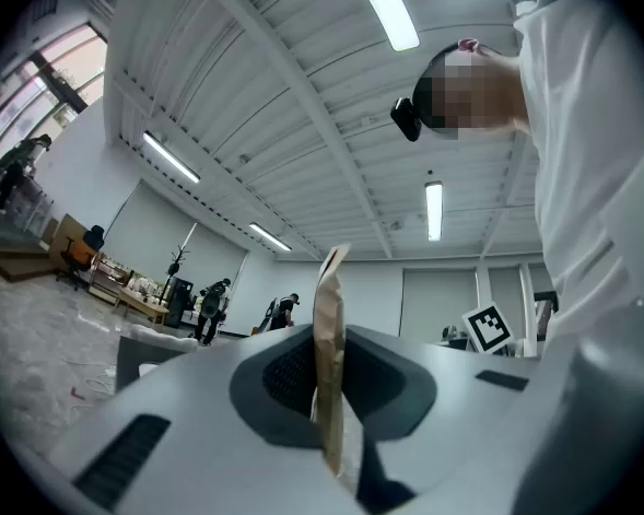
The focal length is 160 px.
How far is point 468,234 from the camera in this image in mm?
2357

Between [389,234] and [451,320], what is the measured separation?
7.131 ft

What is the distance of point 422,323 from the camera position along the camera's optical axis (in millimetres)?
2929

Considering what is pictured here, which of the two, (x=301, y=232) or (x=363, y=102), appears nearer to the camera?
(x=363, y=102)

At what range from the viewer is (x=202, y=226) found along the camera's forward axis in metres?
3.79

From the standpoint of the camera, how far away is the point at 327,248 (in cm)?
422.7

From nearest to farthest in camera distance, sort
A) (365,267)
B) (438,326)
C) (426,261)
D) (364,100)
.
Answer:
(364,100)
(438,326)
(426,261)
(365,267)

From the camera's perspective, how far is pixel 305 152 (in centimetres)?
179.3

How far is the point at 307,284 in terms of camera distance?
4.41 m

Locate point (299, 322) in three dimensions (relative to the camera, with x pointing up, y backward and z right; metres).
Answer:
(-1.620, -3.998, -0.576)

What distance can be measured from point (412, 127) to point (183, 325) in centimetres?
478.5

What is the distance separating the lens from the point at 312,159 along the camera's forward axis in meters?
1.87

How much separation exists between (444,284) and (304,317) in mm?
3321

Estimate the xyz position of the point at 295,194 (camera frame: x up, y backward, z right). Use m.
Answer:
(1.035, -2.563, -0.434)

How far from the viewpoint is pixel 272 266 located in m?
5.28

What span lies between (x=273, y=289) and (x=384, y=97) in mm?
4869
